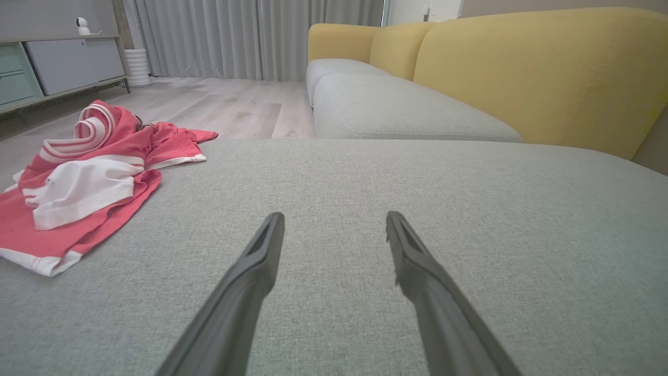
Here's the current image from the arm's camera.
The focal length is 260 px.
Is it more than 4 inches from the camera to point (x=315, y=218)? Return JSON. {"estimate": true}
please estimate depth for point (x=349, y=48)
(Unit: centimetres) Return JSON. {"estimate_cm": 257.0}
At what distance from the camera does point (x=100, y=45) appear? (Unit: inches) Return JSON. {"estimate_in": 77.1}
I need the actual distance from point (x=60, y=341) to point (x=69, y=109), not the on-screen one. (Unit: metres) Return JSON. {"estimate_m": 2.610}
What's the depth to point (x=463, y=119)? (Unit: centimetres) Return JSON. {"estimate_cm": 72.7}
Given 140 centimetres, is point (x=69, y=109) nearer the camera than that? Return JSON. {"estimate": false}
